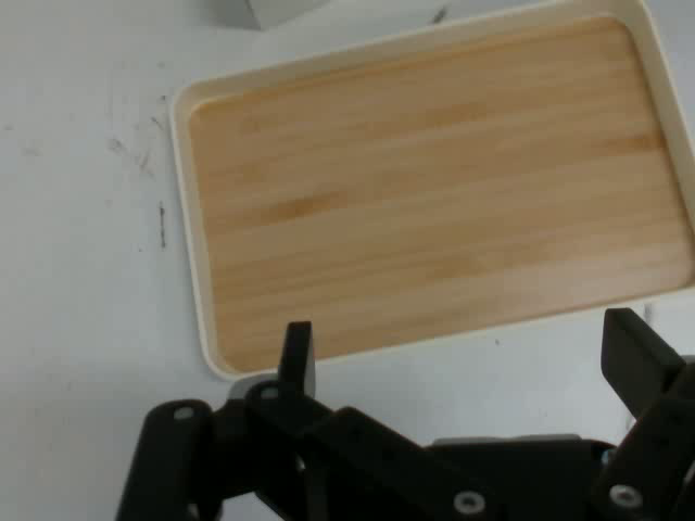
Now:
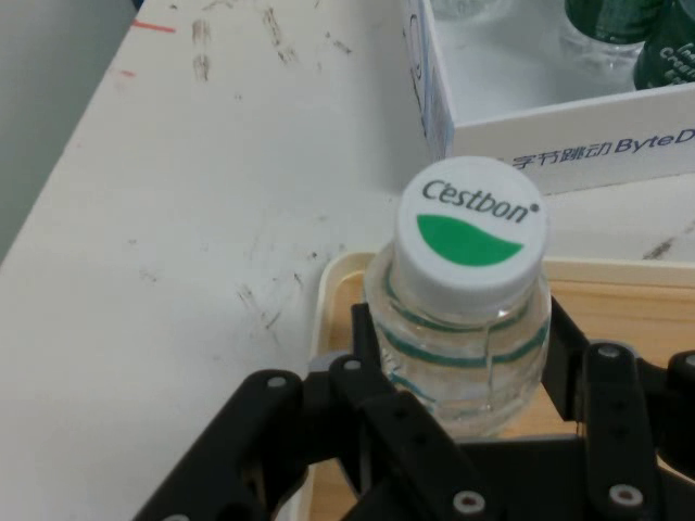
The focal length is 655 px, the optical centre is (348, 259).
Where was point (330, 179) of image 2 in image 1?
[160, 28]
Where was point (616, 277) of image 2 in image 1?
[403, 49]
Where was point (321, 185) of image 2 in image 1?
[153, 35]
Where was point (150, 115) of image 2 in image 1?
out of view
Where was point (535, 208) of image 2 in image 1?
out of view
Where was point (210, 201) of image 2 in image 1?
[61, 75]
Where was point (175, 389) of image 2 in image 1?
[82, 233]
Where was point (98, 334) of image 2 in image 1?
[5, 210]
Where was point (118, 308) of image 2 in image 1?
[14, 185]
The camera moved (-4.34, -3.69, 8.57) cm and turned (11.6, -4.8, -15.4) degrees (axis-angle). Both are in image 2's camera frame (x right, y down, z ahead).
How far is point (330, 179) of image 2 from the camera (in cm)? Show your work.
Match in image 1: (160, 28)
Lens distortion: small
Corrected for the turn = (160, 28) rotated by (-11.6, 4.8, 15.4) degrees = (272, 139)
Shift in x = 272 - 330 = -58 px
Pixels from centre = 272 - 348 = -76 px
Depth = (focal length * move right - pixels from centre * move ahead) / shift = (655 * (-4.34) - (-76) * 8.57) / (-58) = (-2842.7 - (-651.32)) / (-58) = -2191.38 / (-58) = 37.8 cm
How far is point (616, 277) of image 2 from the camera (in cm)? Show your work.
Match in image 1: (403, 49)
Lens distortion: small
Corrected for the turn = (403, 49) rotated by (-11.6, 4.8, 15.4) degrees = (490, 213)
Shift in x = 490 - 616 = -126 px
Pixels from centre = 490 - 348 = 142 px
Depth = (focal length * move right - pixels from centre * move ahead) / shift = (655 * (-4.34) - 142 * 8.57) / (-126) = (-2842.7 - 1216.94) / (-126) = -4059.64 / (-126) = 32.2 cm
